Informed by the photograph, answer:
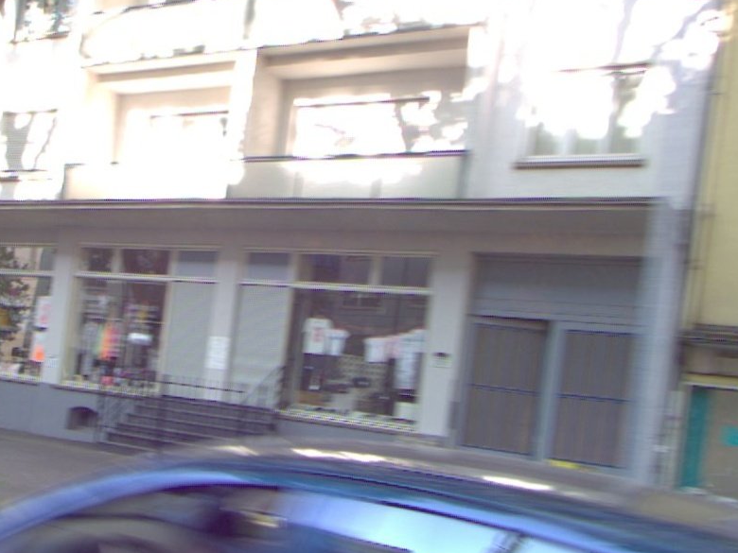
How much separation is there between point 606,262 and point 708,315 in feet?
5.40

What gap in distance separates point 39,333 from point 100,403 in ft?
13.3

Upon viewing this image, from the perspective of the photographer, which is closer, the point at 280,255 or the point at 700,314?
the point at 700,314

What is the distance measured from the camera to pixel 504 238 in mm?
16091

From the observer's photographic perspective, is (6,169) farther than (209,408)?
Yes

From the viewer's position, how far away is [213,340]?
17852mm

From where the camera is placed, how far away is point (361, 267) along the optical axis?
67.9ft

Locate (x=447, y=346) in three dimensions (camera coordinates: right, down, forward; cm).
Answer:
(127, 115, 1616)

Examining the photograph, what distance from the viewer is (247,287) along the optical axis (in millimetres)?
17936

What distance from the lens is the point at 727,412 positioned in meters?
18.7

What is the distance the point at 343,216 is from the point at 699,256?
5363mm

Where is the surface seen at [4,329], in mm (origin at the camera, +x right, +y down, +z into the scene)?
(-8477, 1091, 20785)

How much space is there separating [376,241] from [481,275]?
1.91 meters

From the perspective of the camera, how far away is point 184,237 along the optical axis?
60.8ft

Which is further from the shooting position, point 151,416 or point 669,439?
point 151,416

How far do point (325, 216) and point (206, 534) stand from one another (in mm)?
12655

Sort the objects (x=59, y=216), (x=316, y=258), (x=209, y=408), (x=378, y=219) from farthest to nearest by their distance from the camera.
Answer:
(x=316, y=258) → (x=59, y=216) → (x=209, y=408) → (x=378, y=219)

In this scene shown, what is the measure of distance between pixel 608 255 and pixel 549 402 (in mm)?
2346

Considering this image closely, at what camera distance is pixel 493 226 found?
1562cm

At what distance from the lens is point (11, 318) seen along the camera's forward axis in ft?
68.2

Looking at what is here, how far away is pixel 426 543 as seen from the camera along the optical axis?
2732 millimetres

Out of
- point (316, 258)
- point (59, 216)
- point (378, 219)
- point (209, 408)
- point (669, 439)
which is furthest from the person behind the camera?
point (316, 258)

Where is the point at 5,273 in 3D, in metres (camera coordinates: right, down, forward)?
(-8.33, -0.14, 20.60)
